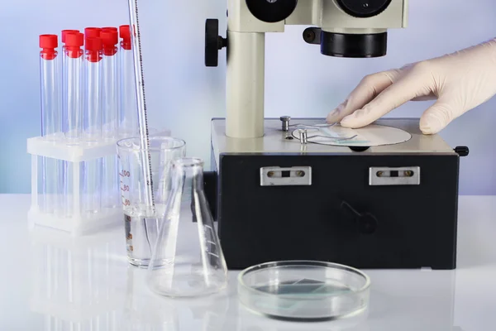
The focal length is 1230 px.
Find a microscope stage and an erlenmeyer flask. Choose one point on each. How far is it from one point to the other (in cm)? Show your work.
Microscope stage: at (324, 146), depth: about 100.4 cm
Erlenmeyer flask: at (188, 239), depth: about 96.2 cm
Gap across the image: about 13.2 cm
Depth gap = 100.4 - 96.2 = 4.2 cm
Total distance = sqrt(gap across the image^2 + depth gap^2) = sqrt(13.2^2 + 4.2^2) = 13.9 cm
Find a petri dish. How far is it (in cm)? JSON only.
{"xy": [304, 290], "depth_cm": 94.5}
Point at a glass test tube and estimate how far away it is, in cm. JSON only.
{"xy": [73, 117], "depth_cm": 111.9}
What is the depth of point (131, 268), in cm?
101.1
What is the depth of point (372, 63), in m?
1.264
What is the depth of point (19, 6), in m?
1.232
